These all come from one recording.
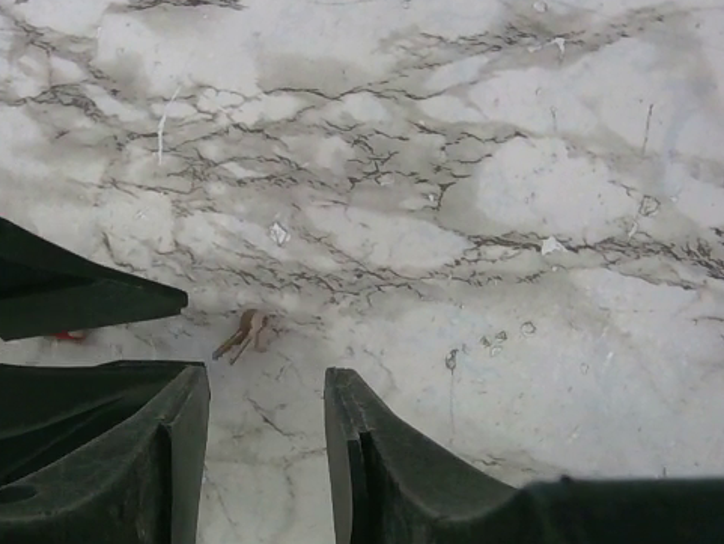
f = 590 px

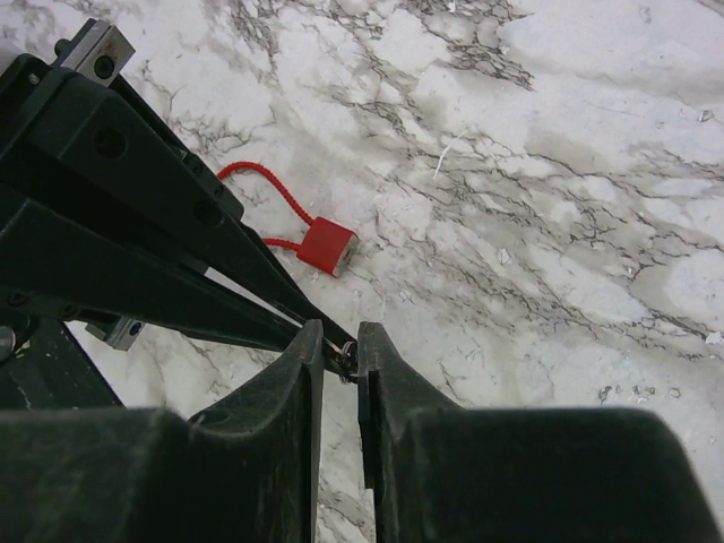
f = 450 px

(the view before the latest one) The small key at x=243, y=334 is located 137 mm from the end effector's fingertips.
